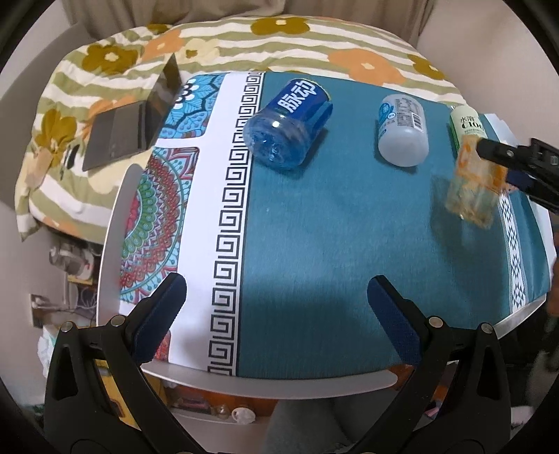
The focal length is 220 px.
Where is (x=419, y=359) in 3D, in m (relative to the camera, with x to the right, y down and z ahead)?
(0.053, 0.054, 0.053)

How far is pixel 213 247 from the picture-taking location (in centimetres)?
19.4

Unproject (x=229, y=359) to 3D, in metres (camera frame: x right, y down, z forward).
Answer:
(-0.042, 0.126, 0.154)

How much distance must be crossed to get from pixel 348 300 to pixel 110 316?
0.230 m

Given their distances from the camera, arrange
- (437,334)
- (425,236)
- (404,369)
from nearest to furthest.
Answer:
(437,334), (404,369), (425,236)

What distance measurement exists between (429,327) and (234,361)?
158 millimetres

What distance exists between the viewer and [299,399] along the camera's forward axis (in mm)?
115

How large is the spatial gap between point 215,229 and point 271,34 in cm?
90.2

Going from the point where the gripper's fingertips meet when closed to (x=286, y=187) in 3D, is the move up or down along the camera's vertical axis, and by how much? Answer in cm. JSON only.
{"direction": "up", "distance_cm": 6.2}

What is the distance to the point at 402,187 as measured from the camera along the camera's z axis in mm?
218

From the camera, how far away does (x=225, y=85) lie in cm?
27.7

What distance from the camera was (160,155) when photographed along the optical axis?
22.8cm

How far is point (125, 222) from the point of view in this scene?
18.2 centimetres

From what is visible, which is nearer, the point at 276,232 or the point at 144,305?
the point at 144,305

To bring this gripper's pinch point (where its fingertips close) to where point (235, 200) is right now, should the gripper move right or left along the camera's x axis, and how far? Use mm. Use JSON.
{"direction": "left", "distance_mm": 41}

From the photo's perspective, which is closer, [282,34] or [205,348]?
[205,348]

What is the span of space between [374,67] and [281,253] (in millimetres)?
796

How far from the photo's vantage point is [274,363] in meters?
0.155

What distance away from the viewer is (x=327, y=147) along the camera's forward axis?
9.27 inches

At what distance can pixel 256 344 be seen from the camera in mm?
162

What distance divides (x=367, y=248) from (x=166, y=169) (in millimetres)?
233

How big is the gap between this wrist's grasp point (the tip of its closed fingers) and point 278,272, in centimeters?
5.9

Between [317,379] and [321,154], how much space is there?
0.230 metres

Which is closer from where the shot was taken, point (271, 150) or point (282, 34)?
point (271, 150)

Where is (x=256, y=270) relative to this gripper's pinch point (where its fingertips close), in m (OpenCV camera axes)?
(-0.018, 0.014, 0.057)

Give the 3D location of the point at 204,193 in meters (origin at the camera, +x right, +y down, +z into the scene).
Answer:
(-0.076, -0.022, 0.213)

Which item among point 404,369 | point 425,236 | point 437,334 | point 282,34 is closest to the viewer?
point 437,334
